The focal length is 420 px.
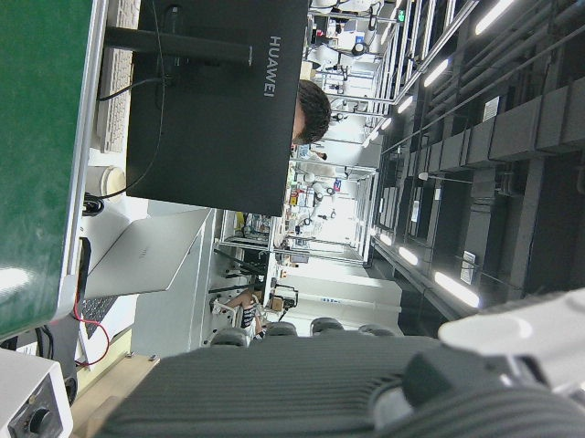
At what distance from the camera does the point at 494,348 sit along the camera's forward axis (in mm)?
77

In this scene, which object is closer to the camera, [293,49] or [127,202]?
[293,49]

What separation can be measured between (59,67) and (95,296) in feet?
2.01

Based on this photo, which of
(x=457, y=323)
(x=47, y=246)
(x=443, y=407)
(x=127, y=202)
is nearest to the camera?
(x=443, y=407)

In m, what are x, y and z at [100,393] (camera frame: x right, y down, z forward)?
(-0.418, 0.371, 0.912)

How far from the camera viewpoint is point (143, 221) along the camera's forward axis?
0.96m

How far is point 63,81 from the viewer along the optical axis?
12.20 inches

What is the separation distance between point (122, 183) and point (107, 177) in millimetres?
55

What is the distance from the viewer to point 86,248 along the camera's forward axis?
2.638 ft

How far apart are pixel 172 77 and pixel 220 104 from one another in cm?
10.2

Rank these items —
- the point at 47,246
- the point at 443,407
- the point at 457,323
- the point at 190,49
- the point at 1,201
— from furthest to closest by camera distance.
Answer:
the point at 190,49 → the point at 47,246 → the point at 1,201 → the point at 457,323 → the point at 443,407

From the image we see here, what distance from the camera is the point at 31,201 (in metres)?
0.30

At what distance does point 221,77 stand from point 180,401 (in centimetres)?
74.6

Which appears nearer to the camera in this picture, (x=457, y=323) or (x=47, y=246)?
(x=457, y=323)

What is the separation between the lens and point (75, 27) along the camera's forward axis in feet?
1.03

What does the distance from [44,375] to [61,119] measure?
0.873 feet

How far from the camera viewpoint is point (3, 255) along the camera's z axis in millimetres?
281

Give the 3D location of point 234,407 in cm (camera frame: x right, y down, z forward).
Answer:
(-1.0, 3.2, 7.3)

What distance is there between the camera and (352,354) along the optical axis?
0.09 meters

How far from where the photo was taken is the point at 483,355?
7.4 cm

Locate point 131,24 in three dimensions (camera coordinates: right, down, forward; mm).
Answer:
(-312, -381, 811)

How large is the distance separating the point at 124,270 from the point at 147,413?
2.726 feet
